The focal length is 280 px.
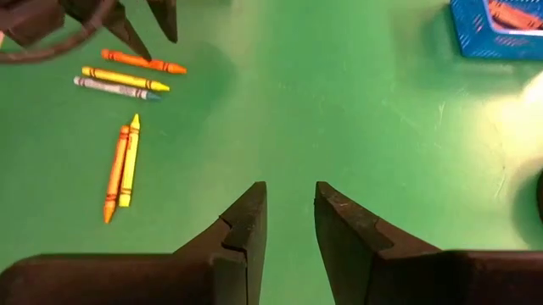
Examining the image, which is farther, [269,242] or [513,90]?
[513,90]

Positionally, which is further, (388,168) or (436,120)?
(436,120)

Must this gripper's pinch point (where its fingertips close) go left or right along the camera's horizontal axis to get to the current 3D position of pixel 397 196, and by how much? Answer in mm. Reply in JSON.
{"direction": "right", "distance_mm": 118}

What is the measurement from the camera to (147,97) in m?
0.289

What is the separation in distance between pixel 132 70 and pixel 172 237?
0.603 ft

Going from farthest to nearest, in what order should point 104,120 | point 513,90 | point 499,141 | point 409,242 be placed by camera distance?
point 513,90
point 499,141
point 104,120
point 409,242

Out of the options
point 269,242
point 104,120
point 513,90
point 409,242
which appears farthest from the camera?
point 513,90

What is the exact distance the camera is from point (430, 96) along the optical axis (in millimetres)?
317

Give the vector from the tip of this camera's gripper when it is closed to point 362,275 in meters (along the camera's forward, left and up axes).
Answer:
(-0.043, -0.012, -0.012)

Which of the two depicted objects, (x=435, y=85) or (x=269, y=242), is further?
(x=435, y=85)

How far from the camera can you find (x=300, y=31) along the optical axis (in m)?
0.332

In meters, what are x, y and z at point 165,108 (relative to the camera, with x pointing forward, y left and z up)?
(0.289, 0.109, 0.044)

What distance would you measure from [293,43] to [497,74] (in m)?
0.252

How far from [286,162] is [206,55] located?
152 mm

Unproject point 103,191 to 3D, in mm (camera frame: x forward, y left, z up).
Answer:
(258, 157, -38)

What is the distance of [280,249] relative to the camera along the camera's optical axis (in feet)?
0.833

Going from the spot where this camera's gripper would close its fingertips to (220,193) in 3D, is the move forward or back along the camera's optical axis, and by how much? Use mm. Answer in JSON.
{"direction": "forward", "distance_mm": 157}

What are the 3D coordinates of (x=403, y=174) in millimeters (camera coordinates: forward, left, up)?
(285, -138, -25)

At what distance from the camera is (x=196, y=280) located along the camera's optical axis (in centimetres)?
3.4

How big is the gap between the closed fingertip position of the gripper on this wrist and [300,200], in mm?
164

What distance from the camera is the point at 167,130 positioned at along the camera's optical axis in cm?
28.2

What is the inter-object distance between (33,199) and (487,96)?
1.610 feet

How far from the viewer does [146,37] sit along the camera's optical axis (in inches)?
12.38

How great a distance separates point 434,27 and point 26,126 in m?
0.477

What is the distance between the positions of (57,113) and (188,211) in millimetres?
171

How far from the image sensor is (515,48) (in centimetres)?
31.2

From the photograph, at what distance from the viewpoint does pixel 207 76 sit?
30.4 cm
